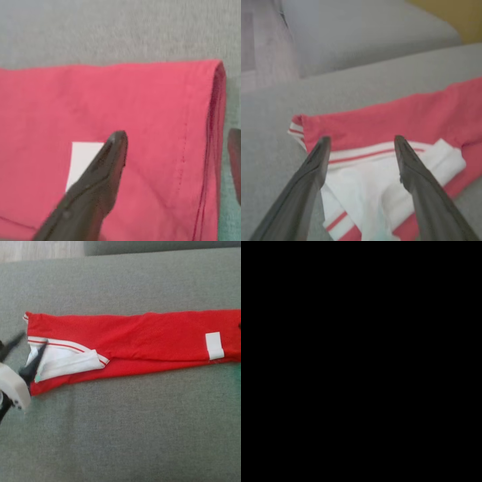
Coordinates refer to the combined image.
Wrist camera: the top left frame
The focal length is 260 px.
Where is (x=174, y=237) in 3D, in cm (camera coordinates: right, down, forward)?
(2.5, 5.5, 11.8)

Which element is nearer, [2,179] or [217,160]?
[217,160]

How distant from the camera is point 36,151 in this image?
178mm

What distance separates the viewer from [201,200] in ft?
0.402

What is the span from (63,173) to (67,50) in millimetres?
109

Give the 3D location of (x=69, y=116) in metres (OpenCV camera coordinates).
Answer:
(-0.032, -0.003, 0.175)

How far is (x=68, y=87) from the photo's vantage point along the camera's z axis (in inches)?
7.28

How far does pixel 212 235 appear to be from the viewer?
0.119 metres

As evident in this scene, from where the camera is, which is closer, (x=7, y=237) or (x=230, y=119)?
(x=230, y=119)

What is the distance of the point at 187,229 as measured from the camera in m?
0.120

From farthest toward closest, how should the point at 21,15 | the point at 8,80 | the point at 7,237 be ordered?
the point at 21,15 > the point at 8,80 > the point at 7,237

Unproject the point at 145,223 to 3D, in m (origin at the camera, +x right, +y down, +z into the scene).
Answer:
(0.012, 0.050, 0.123)

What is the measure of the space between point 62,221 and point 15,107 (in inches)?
5.66

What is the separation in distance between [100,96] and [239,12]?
0.112 metres

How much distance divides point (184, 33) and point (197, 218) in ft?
0.408

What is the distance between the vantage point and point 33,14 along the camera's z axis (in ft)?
0.898

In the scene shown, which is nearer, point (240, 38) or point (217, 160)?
point (217, 160)

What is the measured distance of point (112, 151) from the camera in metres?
0.097

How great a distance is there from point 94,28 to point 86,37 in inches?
0.40

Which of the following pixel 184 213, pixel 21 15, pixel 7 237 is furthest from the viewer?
pixel 21 15

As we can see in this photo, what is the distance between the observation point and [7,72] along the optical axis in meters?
0.224

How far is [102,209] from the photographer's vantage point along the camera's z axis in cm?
8.4
